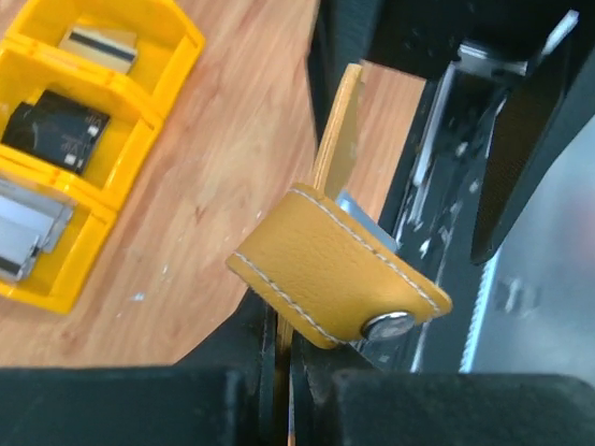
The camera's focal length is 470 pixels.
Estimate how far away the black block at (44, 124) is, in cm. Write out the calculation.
Real size: about 10.4 cm
Edges: (14, 111), (96, 146)
Size in the image = sqrt((96 - 14)^2 + (146 - 111)^2) = 89 px
Depth = focal length * real size / size in the image = 470 * 10.4 / 89 = 54.9 cm
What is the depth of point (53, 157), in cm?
52.5
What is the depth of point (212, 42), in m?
0.60
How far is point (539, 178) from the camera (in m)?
0.16
